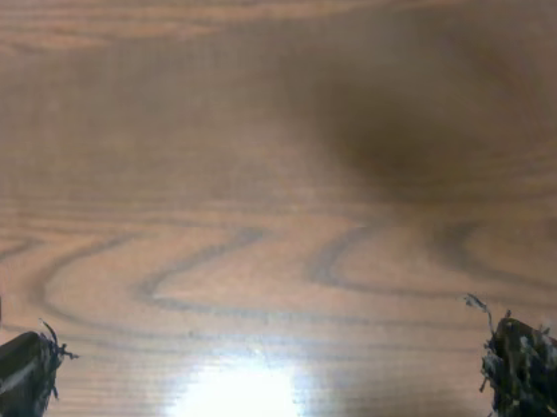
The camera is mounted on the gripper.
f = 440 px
1. From where this photo was taken, how far away is the spot at (415, 296), in mm?
321 mm
2. Please tell me the depth of the spot at (142, 380) as seen from the camera. Report lengths in mm.
332 mm
3. How far from the camera would you say the spot at (343, 27) is, in mm?
366 mm
4. depth from camera for the spot at (441, 297)
Report lengths in mm.
319 mm
